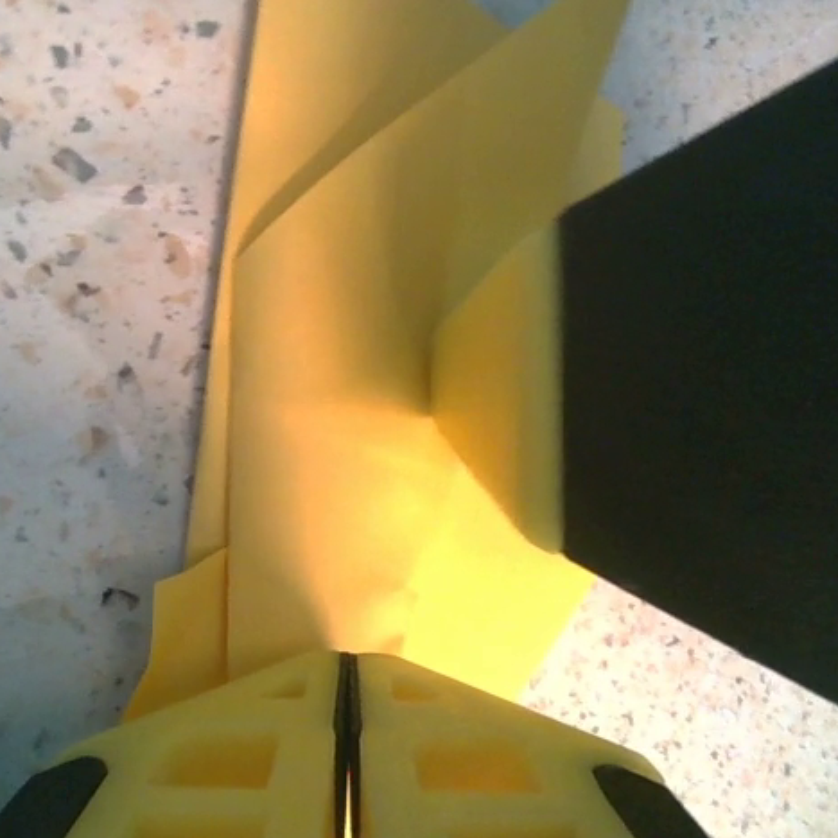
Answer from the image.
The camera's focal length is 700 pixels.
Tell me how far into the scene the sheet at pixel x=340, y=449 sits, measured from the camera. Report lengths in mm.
The z-distance from the camera to the sheet at pixel x=340, y=449 is 102 mm.
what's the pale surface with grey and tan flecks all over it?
a speckled, terrazzo-like surface
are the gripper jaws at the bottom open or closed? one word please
closed
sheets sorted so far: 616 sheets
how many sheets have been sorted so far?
616 sheets have been sorted so far.
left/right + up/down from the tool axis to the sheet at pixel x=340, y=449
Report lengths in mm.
Centering the claw on the sheet at pixel x=340, y=449 means moving it 2 mm to the left and 24 mm up.
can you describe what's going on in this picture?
a gripper with its two jaws together is pointing at some overlapping yellow paper or similar thin material on a pale speckled surface. a big dark shape with a yellow edge juts in from the right. bright warm light falls on the middle and lower part of the yellow material.
